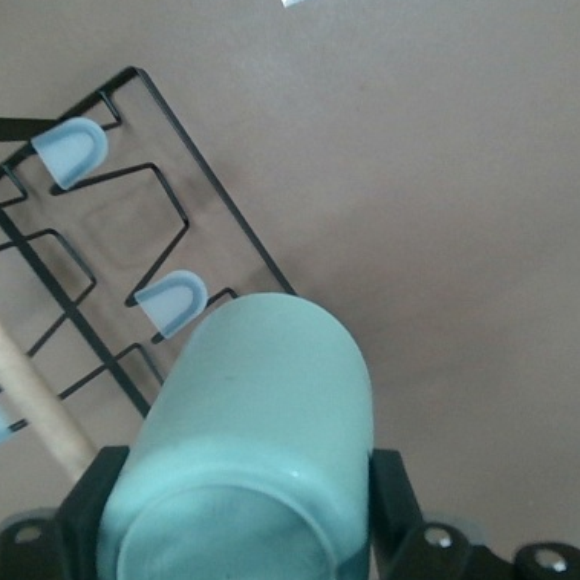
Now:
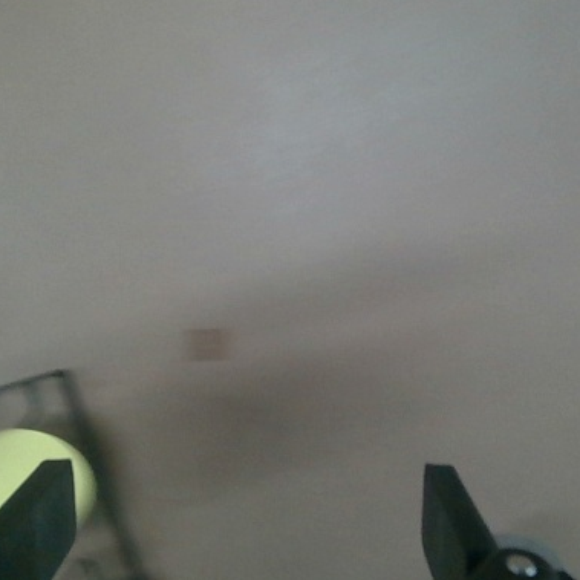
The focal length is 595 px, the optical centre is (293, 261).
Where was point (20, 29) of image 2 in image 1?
out of view
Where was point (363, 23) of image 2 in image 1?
out of view
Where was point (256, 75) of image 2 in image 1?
out of view
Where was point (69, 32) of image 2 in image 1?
out of view
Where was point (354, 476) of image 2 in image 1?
[509, 99]
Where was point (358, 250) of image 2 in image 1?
out of view
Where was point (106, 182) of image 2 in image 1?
out of view
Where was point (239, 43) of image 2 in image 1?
out of view
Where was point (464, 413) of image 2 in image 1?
out of view
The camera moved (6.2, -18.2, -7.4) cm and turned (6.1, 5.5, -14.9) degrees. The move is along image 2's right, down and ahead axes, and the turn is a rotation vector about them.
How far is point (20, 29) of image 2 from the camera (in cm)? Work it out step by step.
Match in image 1: out of view, so can't triangulate
Depth by eye ≈ 40.5 cm
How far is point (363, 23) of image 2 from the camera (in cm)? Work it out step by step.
Match in image 1: out of view, so can't triangulate
Depth by eye ≈ 39.6 cm
